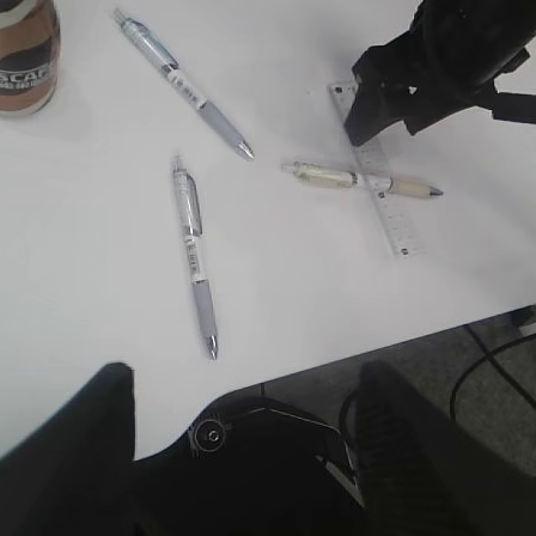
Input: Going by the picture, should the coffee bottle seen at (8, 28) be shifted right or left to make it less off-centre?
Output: right
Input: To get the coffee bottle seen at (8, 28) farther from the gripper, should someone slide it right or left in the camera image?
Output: left
